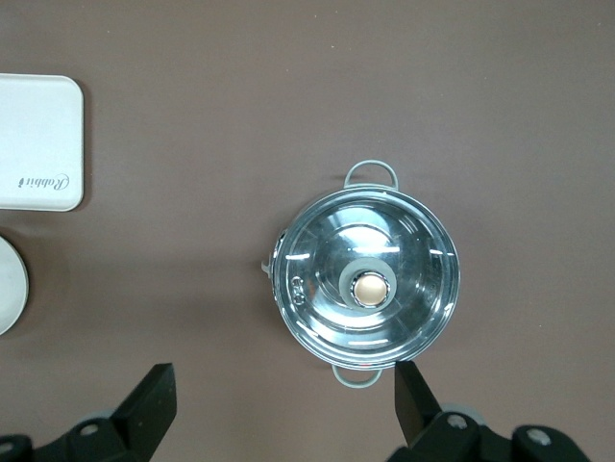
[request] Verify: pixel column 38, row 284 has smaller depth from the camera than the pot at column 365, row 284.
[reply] no
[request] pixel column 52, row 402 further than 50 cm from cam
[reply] yes
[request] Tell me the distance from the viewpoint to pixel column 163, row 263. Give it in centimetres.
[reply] 62.7 cm
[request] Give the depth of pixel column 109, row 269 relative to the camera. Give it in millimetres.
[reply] 631 mm
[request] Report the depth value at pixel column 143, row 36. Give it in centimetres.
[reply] 60.0 cm
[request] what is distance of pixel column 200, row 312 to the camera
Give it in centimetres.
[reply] 63.1 cm
